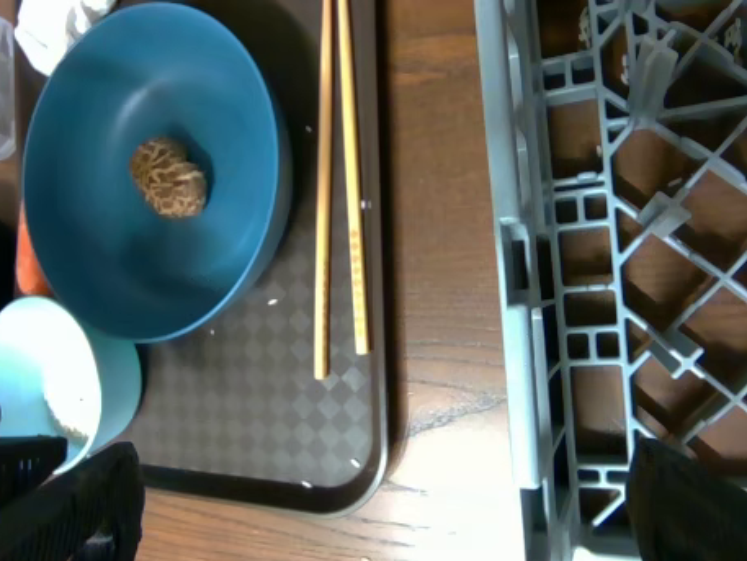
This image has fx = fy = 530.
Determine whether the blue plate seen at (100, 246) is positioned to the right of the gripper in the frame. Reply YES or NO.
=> NO.
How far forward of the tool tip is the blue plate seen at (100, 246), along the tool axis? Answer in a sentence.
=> I'd say 280 mm.
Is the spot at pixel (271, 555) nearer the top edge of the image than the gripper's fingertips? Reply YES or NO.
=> NO.
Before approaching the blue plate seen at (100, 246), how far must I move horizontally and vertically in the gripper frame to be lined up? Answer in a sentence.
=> Go 206 mm left and 55 mm down.
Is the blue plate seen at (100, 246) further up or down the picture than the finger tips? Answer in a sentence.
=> In the picture, the blue plate seen at (100, 246) appears further up.
